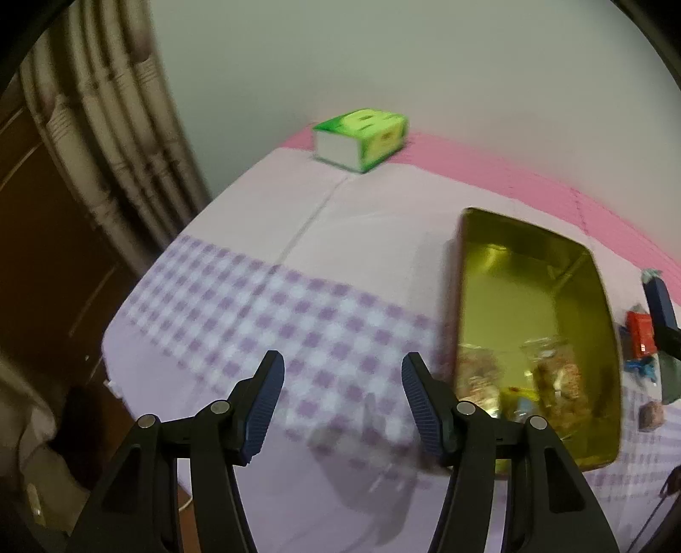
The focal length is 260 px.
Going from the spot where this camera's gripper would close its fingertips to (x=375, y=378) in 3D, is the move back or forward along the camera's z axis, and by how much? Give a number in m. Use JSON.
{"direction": "forward", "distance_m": 0.063}

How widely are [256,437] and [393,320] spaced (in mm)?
166

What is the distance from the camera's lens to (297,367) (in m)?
0.201

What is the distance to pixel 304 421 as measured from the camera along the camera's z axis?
0.571 ft

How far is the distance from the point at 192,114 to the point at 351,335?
858mm

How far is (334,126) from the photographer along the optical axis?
1.095ft

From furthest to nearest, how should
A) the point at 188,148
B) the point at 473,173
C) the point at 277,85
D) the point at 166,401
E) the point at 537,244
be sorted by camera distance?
the point at 188,148 > the point at 277,85 > the point at 473,173 > the point at 537,244 > the point at 166,401

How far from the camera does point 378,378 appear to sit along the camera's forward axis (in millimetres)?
193

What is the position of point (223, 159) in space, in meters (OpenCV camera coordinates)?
(-0.384, -0.419, 0.719)

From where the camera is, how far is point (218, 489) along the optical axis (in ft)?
0.139

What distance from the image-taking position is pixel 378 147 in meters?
0.350

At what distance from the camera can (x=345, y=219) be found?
0.979 ft

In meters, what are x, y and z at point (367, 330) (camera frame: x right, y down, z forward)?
(0.022, 0.035, 0.216)

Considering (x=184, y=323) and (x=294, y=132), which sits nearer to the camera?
(x=184, y=323)

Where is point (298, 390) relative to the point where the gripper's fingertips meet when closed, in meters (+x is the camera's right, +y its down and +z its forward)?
(-0.033, 0.044, 0.058)

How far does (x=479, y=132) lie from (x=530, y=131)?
0.106 meters

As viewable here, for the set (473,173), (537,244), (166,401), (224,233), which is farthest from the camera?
(473,173)

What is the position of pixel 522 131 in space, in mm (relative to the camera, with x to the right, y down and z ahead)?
(332, -286, 327)

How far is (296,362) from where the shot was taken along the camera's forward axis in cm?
20.3

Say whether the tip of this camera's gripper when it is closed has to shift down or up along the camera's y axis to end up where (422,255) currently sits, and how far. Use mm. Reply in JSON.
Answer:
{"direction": "up", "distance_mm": 69}

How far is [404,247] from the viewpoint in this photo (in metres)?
0.269

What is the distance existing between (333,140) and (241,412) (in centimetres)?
37.1

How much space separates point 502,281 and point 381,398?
0.170 metres

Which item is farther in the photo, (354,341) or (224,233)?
(224,233)

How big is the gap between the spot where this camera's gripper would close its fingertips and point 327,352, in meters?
0.079

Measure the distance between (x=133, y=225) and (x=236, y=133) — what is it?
0.465 m
